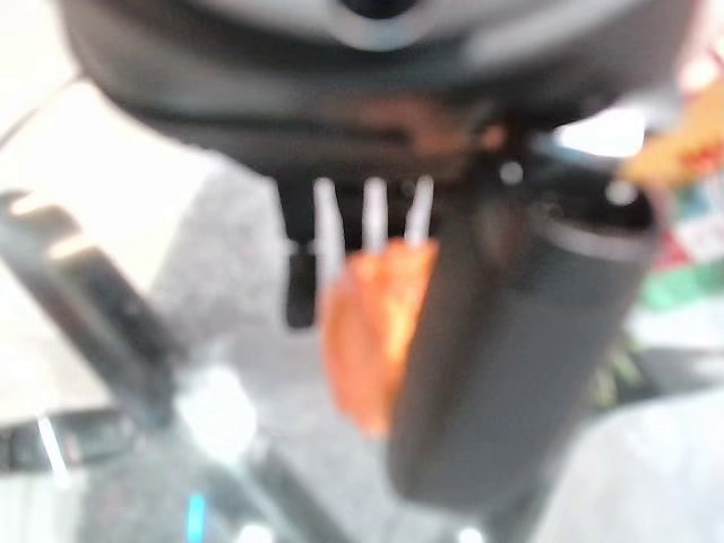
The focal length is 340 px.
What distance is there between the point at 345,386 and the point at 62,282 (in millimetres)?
133

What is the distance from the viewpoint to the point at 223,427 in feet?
0.54

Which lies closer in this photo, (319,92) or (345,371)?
(319,92)

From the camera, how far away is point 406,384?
0.251ft

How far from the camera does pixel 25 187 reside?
0.18 metres

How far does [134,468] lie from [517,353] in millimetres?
215

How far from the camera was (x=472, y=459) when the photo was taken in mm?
72

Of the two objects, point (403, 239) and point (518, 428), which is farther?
point (403, 239)

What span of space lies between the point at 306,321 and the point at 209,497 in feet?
0.33

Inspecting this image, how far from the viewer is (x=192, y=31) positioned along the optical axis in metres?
0.04

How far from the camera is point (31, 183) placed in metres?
0.19

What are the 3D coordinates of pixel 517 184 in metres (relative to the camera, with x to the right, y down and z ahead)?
(0.020, -0.015, 0.050)

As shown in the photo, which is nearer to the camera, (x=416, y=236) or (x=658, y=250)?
(x=658, y=250)

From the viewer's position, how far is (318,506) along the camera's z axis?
0.17m

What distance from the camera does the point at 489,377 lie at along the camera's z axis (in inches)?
2.36

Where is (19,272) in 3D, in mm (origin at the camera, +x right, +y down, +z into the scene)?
(-157, -6, 148)

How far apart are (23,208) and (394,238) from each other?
16.6 centimetres
